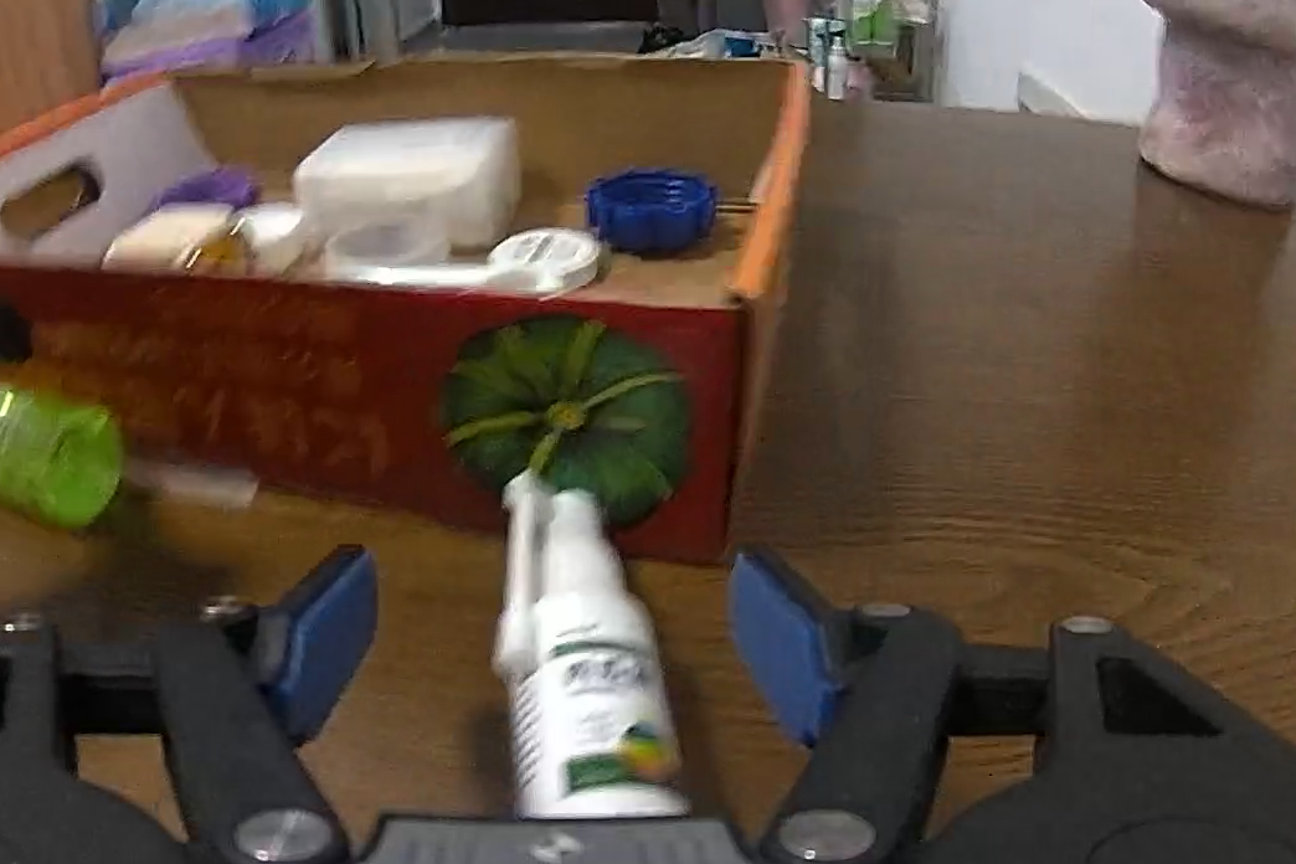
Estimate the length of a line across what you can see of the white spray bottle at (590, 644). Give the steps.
True span ≈ 3.0 cm
Edge pixels: (495, 660), (654, 635)
Span in the image = √((654 − 495)² + (660 − 635)²) = 161 px
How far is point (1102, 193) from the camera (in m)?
0.423
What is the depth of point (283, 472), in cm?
24.1
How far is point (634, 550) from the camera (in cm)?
21.9
